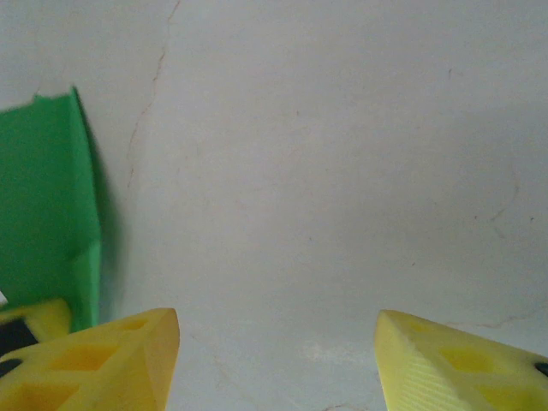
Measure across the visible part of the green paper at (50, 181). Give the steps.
Real size ≈ 12.7 cm
Opposite edges: (50, 98), (50, 298)
Apparent size = 298 − 98 = 200 px
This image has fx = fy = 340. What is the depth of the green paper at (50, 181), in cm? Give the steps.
Distance from the camera = focal length × real size ÷ apparent size = 340 × 12.7 ÷ 200 = 21.6 cm
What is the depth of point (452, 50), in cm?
10.1
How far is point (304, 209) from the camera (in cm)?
13.5
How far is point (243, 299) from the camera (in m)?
0.159
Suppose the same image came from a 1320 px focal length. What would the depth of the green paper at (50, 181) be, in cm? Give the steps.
Distance from the camera = focal length × real size ÷ apparent size = 1320 × 12.7 ÷ 200 = 83.8 cm
